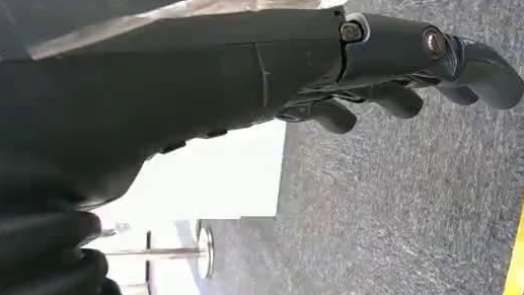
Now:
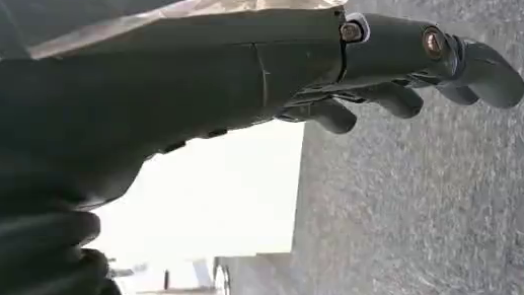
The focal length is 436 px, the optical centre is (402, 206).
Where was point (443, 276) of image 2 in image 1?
[427, 246]
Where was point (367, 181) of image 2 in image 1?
[353, 149]
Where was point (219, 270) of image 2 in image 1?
[202, 231]
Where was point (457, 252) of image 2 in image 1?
[442, 224]
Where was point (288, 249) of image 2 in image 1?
[272, 213]
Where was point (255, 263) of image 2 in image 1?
[239, 226]
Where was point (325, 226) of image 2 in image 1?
[311, 191]
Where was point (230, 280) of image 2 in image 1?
[214, 241]
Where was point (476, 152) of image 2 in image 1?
[464, 124]
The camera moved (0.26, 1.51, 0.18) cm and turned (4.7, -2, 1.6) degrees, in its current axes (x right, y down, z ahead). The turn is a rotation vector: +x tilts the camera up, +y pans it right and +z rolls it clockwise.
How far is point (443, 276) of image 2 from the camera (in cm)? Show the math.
In image 1: (427, 246)
Lens distortion: small
With the camera's turn undone = (427, 246) rotated by (-4.7, 2, -1.6) degrees = (444, 282)
Shift in y = 282 − 276 = 6 px, too small to triangulate
Estimated depth ≈ 107.0 cm
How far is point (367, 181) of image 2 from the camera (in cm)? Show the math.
In image 1: (353, 149)
Lens distortion: small
With the camera's turn undone = (353, 149) rotated by (-4.7, 2, -1.6) degrees = (368, 186)
Shift in y = 186 − 181 = 5 px, too small to triangulate
Estimated depth ≈ 143.5 cm
